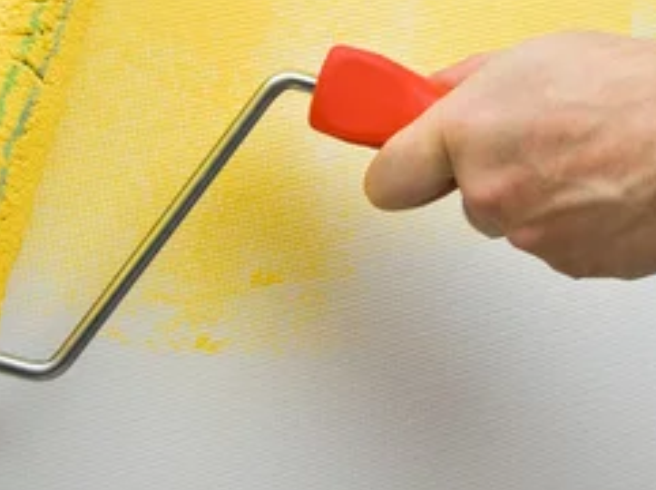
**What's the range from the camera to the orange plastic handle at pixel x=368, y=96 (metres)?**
0.893

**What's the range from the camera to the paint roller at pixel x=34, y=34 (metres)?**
0.895

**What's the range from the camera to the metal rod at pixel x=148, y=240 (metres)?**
0.917

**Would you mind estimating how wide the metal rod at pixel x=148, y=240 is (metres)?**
0.008

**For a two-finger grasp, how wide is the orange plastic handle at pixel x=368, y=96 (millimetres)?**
33

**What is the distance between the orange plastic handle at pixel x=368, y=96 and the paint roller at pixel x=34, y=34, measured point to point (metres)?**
0.120

